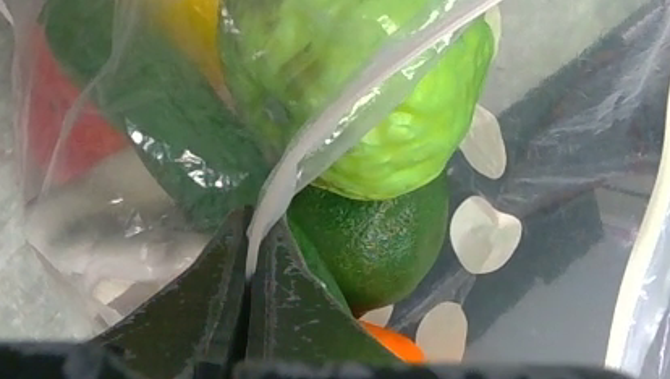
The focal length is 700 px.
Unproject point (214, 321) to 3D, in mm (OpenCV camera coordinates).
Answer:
(-15, 16, 87)

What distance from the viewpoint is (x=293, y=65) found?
0.510ft

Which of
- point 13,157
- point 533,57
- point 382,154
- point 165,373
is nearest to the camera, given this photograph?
point 165,373

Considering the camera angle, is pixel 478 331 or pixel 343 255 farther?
pixel 478 331

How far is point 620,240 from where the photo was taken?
0.532 meters

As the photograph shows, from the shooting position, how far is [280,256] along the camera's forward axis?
11.3cm

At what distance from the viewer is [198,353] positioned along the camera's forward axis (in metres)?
0.077

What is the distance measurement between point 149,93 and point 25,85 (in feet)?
0.373

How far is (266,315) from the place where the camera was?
90 millimetres

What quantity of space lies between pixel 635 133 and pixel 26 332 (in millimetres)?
402

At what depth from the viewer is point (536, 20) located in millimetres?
431

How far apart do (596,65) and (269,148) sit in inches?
14.01

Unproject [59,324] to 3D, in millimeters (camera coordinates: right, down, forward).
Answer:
(-125, 61, 312)

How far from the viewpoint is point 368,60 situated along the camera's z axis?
143 mm

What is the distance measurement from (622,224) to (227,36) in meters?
0.435

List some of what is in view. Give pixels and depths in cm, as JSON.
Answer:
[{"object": "bag", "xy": [593, 26], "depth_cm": 45.4}, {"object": "lumpy green fruit", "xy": [350, 51], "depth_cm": 14.6}]

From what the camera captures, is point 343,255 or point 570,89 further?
point 570,89

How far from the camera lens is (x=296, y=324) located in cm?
8.7
